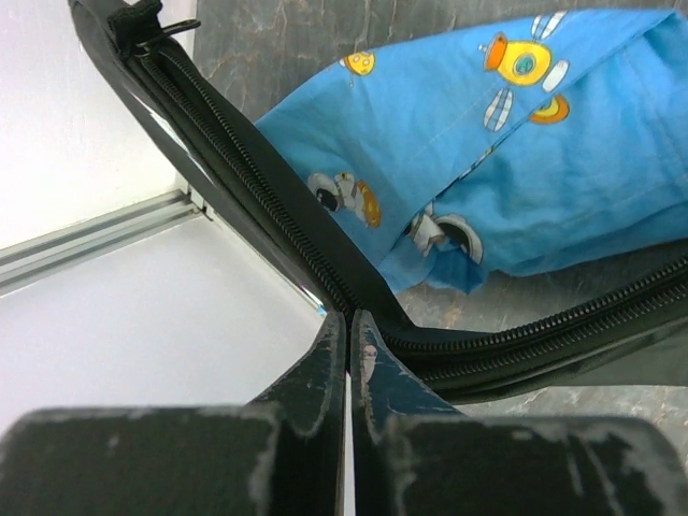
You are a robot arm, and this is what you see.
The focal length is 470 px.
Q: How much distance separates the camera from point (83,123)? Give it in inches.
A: 17.0 inches
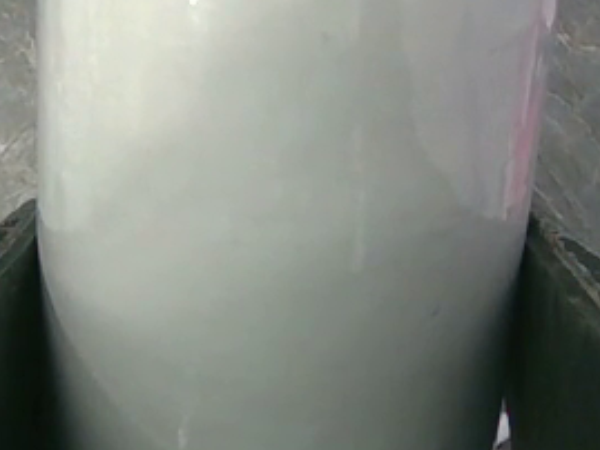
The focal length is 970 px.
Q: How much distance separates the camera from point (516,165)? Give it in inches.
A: 4.3 inches
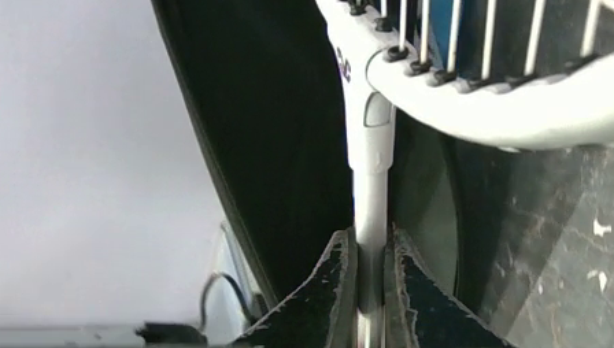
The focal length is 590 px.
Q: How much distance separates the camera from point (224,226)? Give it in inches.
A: 37.1 inches
